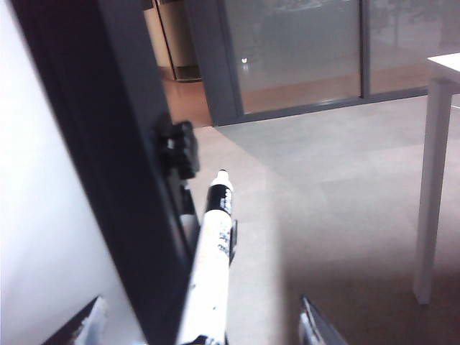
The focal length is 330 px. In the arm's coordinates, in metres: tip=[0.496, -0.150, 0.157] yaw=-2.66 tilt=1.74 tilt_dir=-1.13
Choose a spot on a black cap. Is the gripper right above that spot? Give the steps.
Black cap: pixel (220, 198)
Going straight down, the gripper lands at: (213, 336)
Error right in the picture ≈ 0.000 m
Error up in the picture ≈ 0.076 m
Picture right, in the arm's axes = (cos(yaw), sin(yaw)) = (cos(-2.66), sin(-2.66)) = (-0.886, -0.463)
Picture up, in the arm's axes = (-sin(yaw), cos(yaw)) = (0.463, -0.886)
Move = error right × picture right + error up × picture up = 0.000 × (-0.886, -0.463) + 0.076 × (0.463, -0.886) = (0.035, -0.067) m
Goal = tip + move = (0.496, -0.150) + (0.035, -0.067) = (0.531, -0.217) m
Distance to move = √(0.035² + (-0.067)²) = 0.076 m
Lined up (within 0.02 m)? 0.076 ≥ 0.02, so no
